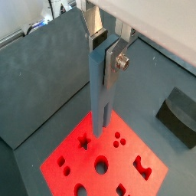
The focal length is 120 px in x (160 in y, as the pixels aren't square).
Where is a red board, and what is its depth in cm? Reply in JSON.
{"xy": [77, 175], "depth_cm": 29.4}
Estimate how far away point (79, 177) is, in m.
0.292
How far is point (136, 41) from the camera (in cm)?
58.9
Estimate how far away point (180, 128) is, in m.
0.350
